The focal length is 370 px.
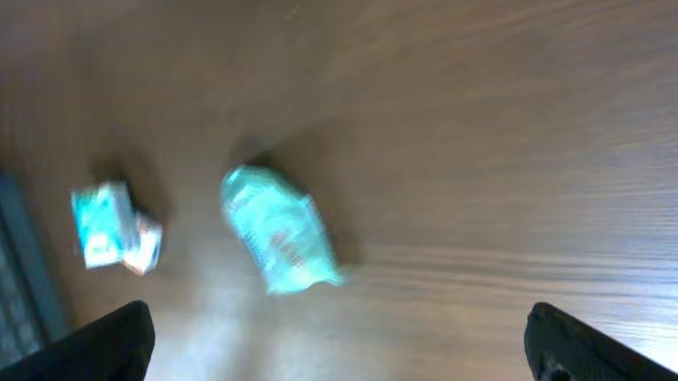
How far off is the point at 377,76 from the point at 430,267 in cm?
14.6

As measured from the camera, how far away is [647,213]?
0.21 metres

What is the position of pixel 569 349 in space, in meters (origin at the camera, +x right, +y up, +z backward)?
(0.048, -0.033, -0.077)

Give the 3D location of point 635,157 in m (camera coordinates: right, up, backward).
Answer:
(0.169, 0.019, -0.210)

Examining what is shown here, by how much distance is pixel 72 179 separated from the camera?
454 millimetres

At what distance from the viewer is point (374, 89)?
0.860 feet

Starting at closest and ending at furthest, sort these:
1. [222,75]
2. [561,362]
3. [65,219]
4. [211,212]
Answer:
[561,362] < [222,75] < [211,212] < [65,219]

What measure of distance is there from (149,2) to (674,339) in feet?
1.54

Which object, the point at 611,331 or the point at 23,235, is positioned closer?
the point at 611,331

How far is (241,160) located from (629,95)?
0.28 meters

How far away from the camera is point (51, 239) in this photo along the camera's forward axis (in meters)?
0.51

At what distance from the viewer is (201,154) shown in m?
0.35

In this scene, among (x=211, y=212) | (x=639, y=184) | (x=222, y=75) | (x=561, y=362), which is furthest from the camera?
(x=211, y=212)

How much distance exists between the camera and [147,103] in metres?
0.36

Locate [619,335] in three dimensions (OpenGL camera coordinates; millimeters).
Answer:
(181, -93, -238)

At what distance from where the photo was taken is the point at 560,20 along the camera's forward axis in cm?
20.7

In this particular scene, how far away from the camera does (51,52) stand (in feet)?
1.33

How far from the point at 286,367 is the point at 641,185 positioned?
338mm

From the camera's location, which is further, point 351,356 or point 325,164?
point 351,356

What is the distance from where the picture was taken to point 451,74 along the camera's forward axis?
23.8 centimetres

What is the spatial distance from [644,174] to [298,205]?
0.23 metres

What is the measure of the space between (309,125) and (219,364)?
30.9 centimetres
